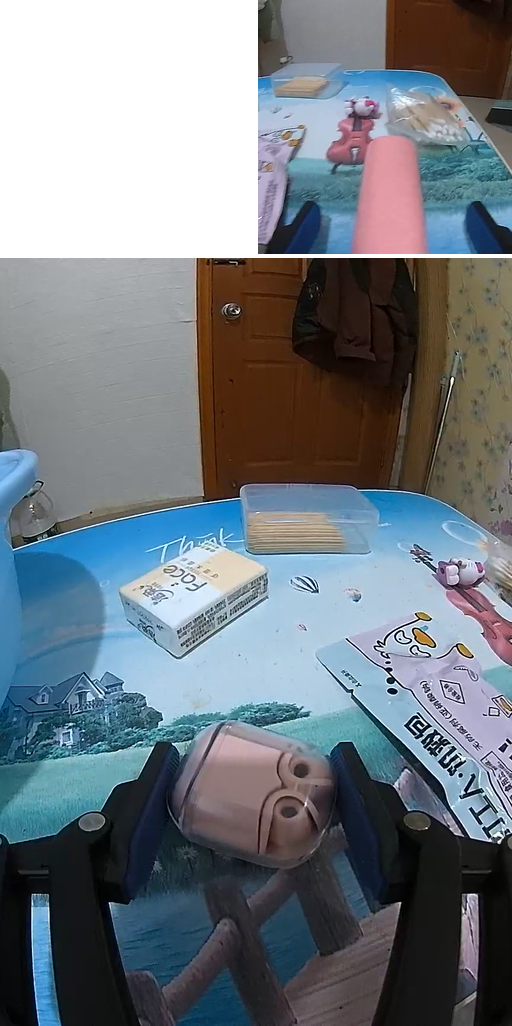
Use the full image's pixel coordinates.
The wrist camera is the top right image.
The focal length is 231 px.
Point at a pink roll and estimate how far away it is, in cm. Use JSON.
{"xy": [389, 210], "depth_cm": 9.9}
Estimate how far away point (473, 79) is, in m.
1.563
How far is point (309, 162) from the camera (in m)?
0.171
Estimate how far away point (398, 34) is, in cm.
140.3
